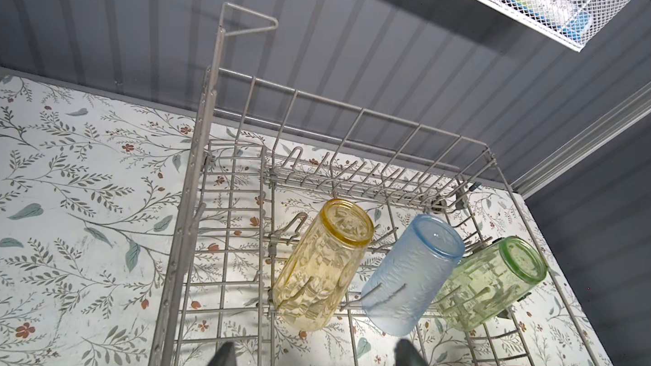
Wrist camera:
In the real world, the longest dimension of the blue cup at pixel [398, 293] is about 6.0 in.
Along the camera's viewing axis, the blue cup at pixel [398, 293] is 14.7 in out.
